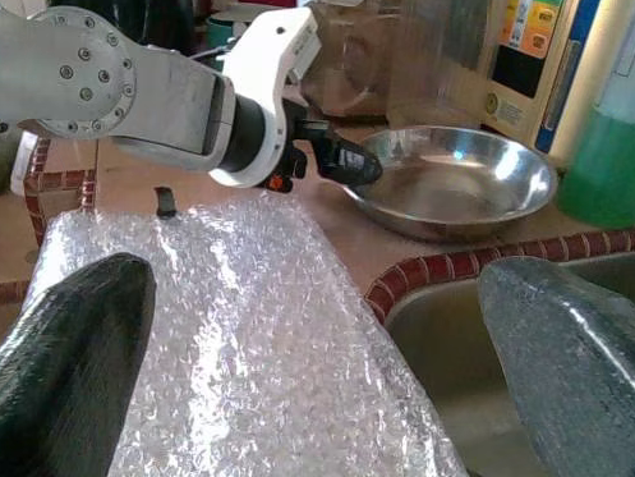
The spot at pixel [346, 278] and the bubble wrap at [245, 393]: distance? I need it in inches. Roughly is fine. 4 inches
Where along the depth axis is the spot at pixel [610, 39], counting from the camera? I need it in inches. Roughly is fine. 15 inches
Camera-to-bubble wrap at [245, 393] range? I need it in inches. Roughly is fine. 9 inches
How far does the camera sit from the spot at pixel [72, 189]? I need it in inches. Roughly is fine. 17 inches
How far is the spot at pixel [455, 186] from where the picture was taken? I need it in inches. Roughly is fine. 18 inches
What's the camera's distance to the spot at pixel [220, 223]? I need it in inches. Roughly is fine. 14 inches
